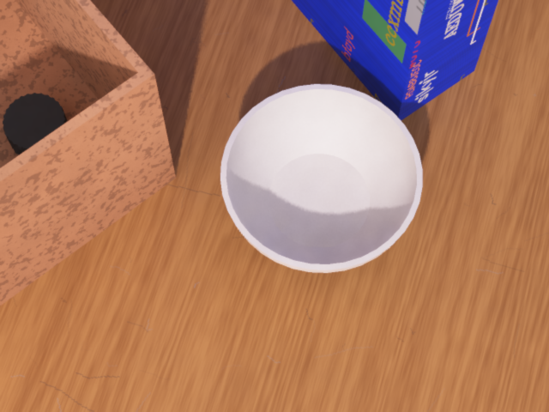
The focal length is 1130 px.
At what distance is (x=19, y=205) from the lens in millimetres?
524

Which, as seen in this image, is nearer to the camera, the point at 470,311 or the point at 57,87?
the point at 470,311

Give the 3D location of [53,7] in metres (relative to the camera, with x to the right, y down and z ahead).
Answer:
(-0.114, -0.102, 0.582)

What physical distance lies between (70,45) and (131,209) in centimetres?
9.4

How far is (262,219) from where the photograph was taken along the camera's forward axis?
60.7 cm

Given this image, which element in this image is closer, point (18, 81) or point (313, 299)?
point (313, 299)

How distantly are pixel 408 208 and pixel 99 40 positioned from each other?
178 millimetres

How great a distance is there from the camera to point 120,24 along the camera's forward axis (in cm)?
66.2

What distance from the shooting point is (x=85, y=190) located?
560mm

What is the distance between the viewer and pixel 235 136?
59.1 centimetres

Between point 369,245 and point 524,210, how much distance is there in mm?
92

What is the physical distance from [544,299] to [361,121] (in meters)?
0.136

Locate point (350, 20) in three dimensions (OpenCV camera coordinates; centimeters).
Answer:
(4.1, -10.0, 60.7)

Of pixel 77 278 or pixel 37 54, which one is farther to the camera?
pixel 37 54

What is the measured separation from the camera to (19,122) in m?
0.615

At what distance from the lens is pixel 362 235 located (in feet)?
1.985

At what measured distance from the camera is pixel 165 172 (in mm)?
611
